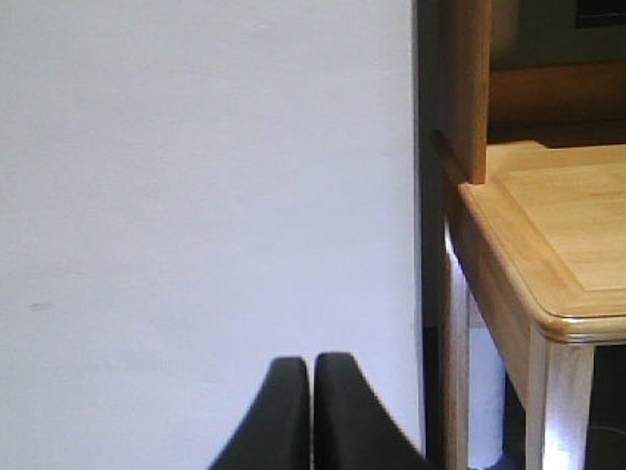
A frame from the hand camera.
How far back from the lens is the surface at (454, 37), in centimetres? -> 85.3 centimetres.
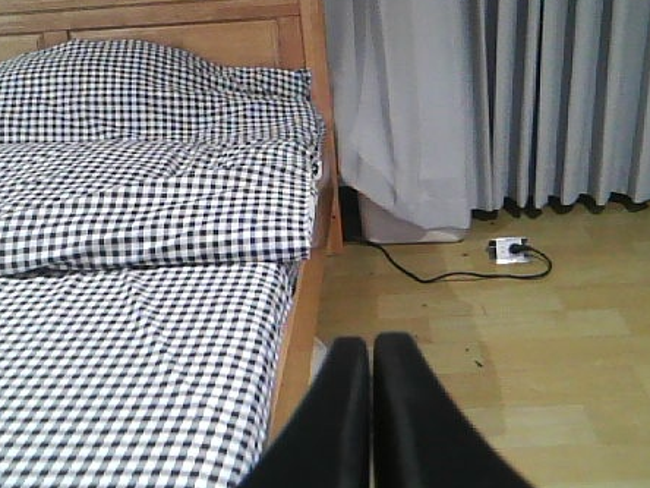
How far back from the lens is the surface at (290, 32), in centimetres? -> 195.3 centimetres.
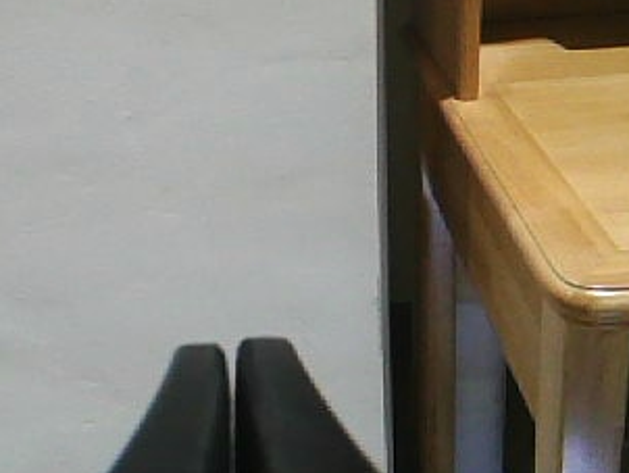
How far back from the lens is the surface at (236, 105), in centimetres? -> 80.5 centimetres.
